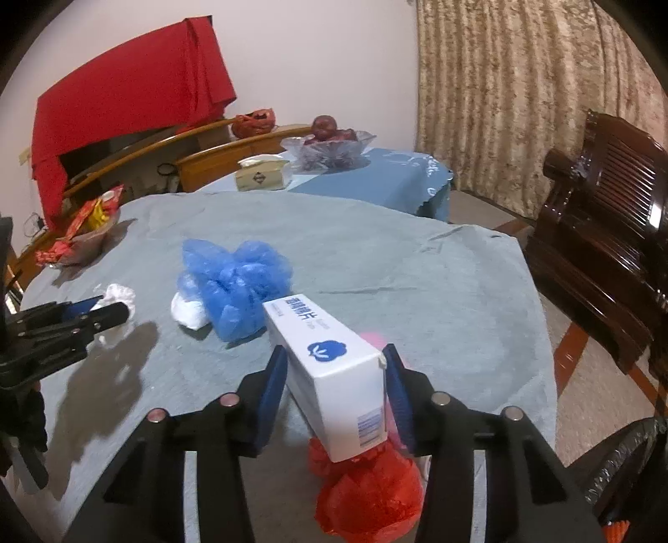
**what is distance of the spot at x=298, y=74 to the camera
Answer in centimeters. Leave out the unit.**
130.4

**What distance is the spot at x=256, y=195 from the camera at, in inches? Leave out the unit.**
19.4

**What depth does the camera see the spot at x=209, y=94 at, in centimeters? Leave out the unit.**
88.2

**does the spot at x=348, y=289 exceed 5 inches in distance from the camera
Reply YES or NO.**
YES

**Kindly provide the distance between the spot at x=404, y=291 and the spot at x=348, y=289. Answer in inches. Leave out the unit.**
2.2

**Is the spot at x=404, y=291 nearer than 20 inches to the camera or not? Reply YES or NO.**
YES

